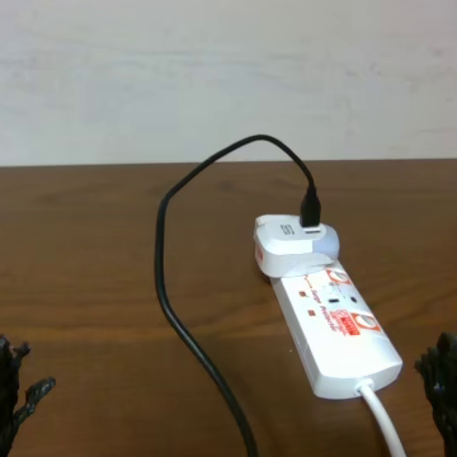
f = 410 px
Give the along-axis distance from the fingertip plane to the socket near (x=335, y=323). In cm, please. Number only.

16.7

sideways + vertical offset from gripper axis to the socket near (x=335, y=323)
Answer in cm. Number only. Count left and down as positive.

(-8.5, 11.3)

